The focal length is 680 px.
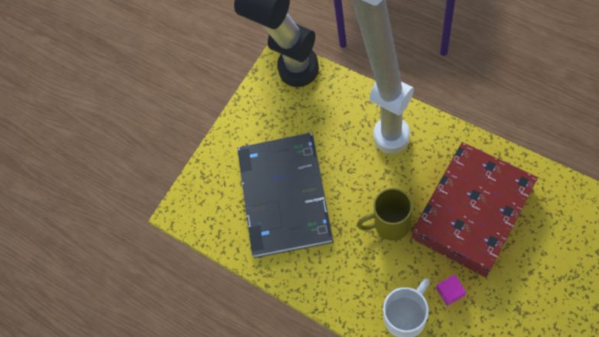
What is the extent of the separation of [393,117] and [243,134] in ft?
1.173

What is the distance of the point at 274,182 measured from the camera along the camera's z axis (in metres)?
1.412

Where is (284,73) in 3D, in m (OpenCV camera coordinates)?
(-0.033, -0.210, 1.490)

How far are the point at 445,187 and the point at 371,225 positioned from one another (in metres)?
0.162

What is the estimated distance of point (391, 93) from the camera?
3.899 ft

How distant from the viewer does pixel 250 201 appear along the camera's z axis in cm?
140.3

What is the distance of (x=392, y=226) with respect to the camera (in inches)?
49.86

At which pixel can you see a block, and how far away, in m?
[451, 290], 1.267 m

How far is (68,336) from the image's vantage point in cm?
230.3

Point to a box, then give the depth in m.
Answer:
(473, 208), 1.294 m

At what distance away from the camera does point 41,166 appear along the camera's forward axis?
2.563m

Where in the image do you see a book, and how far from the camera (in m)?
(283, 195), 1.398 m

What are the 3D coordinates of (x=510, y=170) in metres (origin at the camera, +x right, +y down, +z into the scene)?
(0.408, 0.003, 1.313)

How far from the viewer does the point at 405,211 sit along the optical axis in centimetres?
135.9

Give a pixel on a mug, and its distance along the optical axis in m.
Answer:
[406,311], 1.298 m

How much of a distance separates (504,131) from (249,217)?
1.308m

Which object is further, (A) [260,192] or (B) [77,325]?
(B) [77,325]

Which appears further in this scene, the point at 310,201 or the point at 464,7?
the point at 464,7

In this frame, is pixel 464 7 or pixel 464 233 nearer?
pixel 464 233

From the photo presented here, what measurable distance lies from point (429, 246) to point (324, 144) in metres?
0.310

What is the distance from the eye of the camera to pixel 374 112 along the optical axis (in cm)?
146.7
